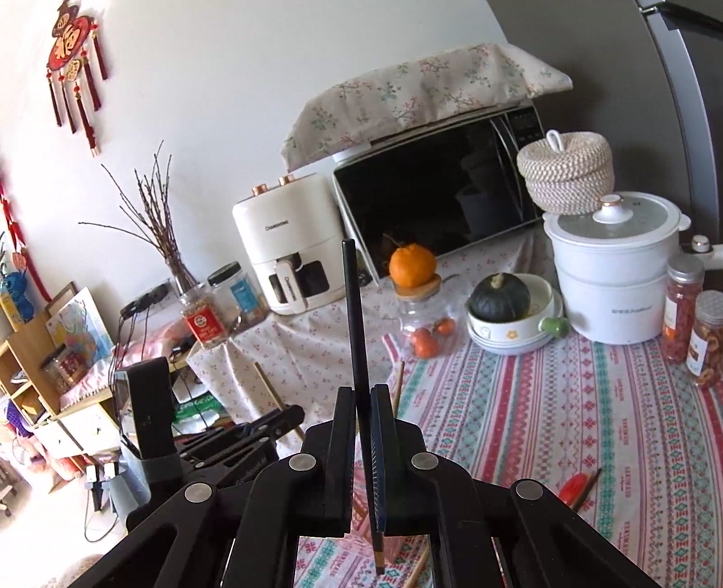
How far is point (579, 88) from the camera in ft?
1.793

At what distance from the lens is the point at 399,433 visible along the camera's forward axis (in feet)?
0.315

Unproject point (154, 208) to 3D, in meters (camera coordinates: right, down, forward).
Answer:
(-0.641, -0.294, 0.847)

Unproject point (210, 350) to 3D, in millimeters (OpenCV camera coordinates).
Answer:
(-390, 119, 783)

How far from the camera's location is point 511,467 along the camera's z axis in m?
0.342

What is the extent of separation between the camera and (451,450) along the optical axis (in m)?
0.406

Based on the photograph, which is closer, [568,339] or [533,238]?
[568,339]

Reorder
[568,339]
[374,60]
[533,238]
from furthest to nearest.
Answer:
1. [374,60]
2. [533,238]
3. [568,339]

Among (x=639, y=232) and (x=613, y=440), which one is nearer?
(x=613, y=440)

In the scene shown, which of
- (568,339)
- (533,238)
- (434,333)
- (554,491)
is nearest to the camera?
(554,491)

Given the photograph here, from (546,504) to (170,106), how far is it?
117.8 centimetres

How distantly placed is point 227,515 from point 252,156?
0.988 meters

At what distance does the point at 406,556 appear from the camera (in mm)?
291

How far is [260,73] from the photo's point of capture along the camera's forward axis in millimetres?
773

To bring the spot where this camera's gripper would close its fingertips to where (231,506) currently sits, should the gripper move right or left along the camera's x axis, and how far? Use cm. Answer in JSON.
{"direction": "left", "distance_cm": 3.4}

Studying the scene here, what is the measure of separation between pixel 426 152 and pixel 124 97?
1021 mm

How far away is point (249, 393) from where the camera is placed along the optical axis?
0.793 meters

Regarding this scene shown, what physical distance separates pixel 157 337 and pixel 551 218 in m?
1.065

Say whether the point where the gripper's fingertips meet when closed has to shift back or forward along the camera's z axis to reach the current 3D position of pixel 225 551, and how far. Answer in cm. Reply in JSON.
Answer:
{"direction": "back", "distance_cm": 6.9}

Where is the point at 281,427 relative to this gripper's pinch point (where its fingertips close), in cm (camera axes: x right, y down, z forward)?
(-6.8, 6.6, 12.8)

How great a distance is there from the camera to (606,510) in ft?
0.747

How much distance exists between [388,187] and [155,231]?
0.732 meters

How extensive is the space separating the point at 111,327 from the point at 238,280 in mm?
734

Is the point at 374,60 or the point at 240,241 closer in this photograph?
the point at 374,60

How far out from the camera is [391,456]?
8.4 centimetres

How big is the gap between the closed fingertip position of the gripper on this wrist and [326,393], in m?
0.743

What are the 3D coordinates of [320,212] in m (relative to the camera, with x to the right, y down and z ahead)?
(-0.095, -0.204, 0.725)
